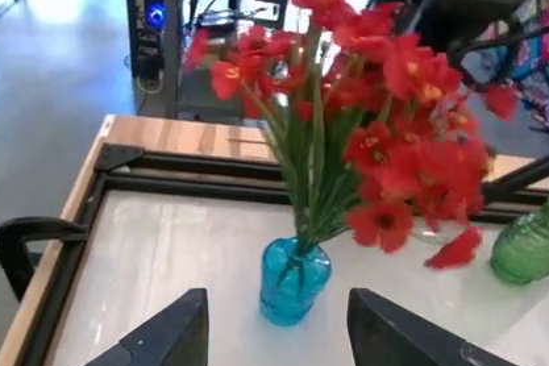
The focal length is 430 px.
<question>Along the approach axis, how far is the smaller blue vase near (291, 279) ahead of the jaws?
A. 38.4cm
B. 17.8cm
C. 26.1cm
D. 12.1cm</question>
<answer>C</answer>
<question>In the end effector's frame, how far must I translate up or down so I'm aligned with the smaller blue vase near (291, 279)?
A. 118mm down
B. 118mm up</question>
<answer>A</answer>
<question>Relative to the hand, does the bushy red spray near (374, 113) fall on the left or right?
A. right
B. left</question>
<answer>A</answer>
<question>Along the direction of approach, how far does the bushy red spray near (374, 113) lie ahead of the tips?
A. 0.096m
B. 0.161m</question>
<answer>B</answer>
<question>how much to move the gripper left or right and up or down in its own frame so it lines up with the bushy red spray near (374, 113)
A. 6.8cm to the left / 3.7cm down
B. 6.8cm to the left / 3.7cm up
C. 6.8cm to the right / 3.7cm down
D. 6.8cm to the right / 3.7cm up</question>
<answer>D</answer>
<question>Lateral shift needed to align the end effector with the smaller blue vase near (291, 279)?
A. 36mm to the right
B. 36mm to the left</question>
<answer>A</answer>
